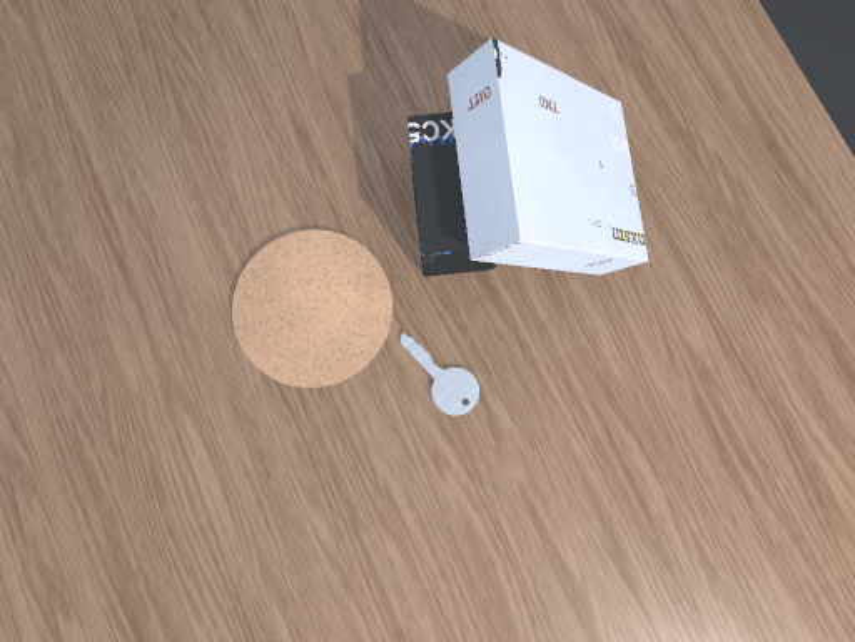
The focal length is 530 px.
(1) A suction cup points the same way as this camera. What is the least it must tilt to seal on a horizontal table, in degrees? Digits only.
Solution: 9
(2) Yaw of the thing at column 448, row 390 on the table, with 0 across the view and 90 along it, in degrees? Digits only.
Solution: 31
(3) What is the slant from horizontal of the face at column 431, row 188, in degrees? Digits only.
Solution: 0
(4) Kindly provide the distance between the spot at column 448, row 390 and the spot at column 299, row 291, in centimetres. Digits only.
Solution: 10.1
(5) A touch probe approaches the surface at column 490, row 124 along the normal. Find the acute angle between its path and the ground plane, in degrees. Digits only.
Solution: 39
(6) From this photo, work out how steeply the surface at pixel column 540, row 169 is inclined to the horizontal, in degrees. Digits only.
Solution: 39
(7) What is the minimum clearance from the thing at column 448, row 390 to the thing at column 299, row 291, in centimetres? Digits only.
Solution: 0.7
